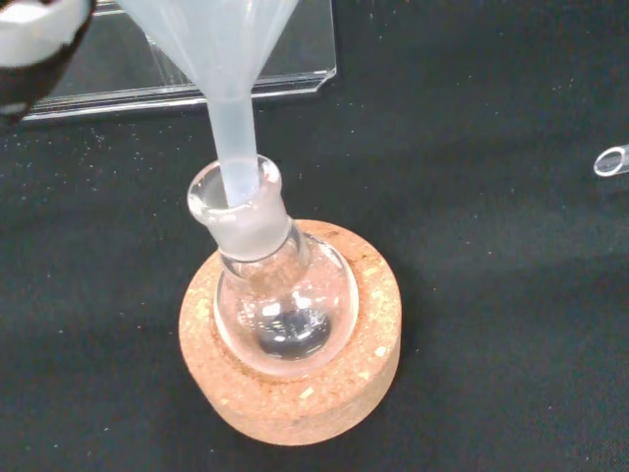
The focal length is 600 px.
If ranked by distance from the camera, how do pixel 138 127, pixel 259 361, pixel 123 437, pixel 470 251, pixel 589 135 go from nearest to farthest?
pixel 259 361
pixel 123 437
pixel 470 251
pixel 589 135
pixel 138 127

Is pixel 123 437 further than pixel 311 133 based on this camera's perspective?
No

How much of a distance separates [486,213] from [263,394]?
0.13m

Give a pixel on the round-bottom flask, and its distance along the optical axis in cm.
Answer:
(277,294), 18.5 cm

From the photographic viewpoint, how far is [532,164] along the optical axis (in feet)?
0.90

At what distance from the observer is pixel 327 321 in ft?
0.65

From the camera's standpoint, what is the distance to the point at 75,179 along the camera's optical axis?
298 mm

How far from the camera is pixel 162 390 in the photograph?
0.747 feet

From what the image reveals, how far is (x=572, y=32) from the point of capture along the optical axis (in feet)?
1.07

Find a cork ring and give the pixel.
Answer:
(296,387)

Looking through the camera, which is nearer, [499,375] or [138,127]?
[499,375]

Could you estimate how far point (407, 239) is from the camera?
0.26 metres

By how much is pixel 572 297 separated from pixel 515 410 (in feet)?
0.17

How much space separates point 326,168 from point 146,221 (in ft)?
0.29

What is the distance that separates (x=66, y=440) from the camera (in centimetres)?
22.0

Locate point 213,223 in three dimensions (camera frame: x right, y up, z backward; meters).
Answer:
(-0.026, 0.003, -0.151)

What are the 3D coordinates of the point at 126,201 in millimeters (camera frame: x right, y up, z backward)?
(-91, 17, -286)

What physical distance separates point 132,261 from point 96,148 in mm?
78

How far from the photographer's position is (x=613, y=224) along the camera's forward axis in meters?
0.25
